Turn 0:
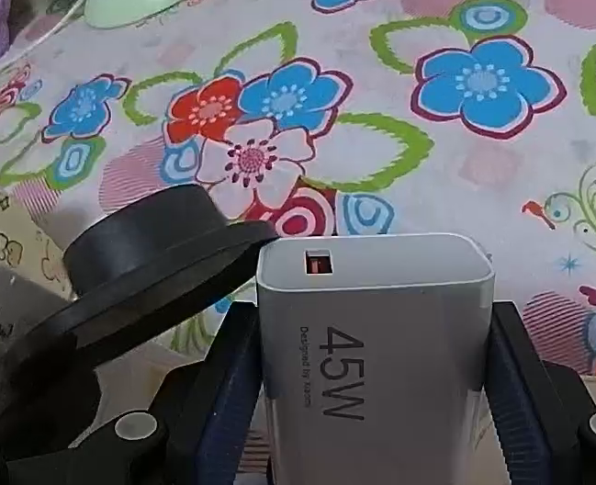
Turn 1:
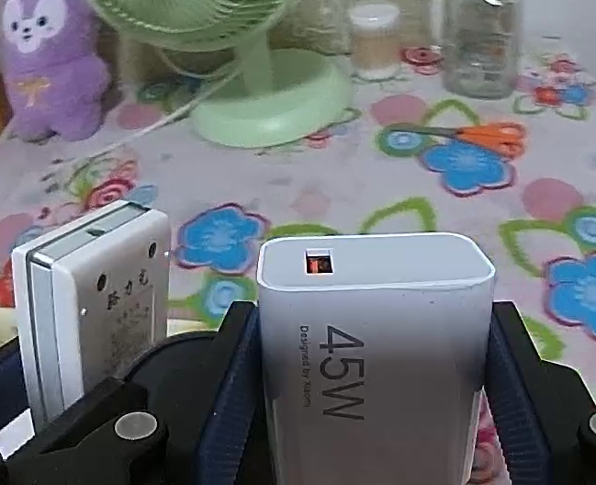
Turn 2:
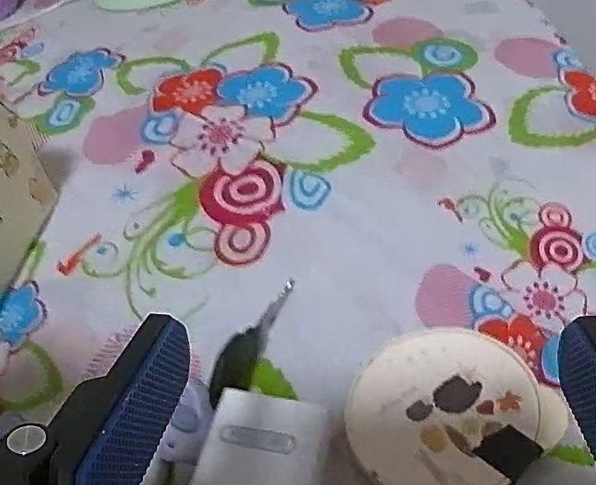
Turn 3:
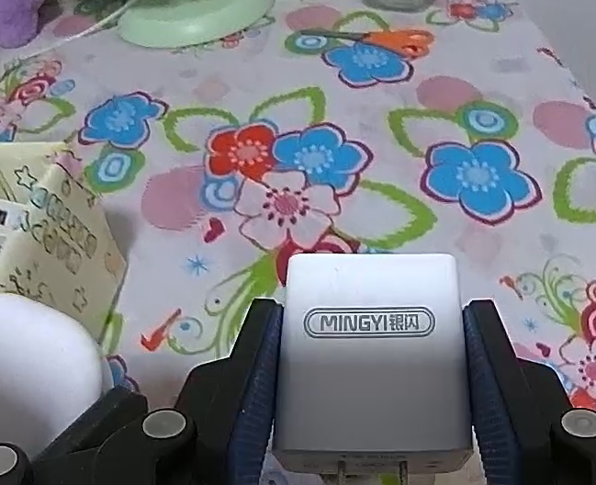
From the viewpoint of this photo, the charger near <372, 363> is 0.111 metres away.
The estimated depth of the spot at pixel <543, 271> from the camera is 0.308 metres.
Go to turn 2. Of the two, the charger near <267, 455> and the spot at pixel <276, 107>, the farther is the spot at pixel <276, 107>.
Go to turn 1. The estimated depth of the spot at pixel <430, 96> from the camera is 0.559 metres.
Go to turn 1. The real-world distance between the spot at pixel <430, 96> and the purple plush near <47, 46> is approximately 0.414 metres.
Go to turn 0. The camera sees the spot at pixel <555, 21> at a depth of 0.294 metres.
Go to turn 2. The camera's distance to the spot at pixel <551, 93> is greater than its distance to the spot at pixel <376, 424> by 0.135 metres.
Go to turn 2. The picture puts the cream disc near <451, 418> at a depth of 0.195 metres.
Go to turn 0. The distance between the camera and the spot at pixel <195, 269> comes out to 0.110 metres.
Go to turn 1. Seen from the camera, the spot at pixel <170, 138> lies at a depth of 0.574 metres.
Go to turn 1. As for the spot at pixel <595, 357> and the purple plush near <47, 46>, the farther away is the purple plush near <47, 46>.
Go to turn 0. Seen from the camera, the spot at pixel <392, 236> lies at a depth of 0.119 metres.
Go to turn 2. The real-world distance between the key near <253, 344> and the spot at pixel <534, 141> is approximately 0.197 metres.
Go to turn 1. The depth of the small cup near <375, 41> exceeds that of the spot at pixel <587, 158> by 0.115 metres.
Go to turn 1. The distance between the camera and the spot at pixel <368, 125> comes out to 0.538 metres.
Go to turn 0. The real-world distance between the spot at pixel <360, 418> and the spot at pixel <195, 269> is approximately 0.044 metres.
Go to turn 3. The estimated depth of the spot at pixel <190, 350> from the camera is 0.298 metres.
